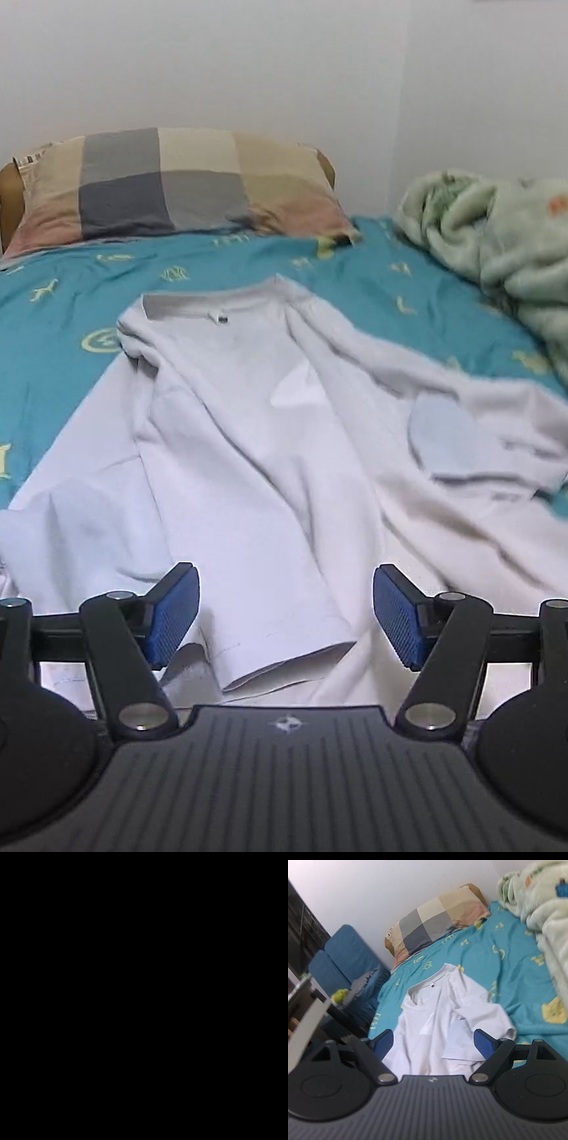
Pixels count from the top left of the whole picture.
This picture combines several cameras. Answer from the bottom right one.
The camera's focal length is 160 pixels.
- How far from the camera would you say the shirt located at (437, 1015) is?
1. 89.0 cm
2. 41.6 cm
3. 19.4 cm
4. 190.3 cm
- 2.
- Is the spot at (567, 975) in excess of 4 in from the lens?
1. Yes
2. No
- 1.
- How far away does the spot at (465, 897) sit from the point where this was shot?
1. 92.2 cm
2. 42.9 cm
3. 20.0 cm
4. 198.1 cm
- 1.
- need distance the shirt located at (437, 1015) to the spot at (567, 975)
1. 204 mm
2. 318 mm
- 2.
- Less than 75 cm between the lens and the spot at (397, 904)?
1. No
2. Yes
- 1.
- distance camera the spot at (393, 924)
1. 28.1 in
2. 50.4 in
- 2.
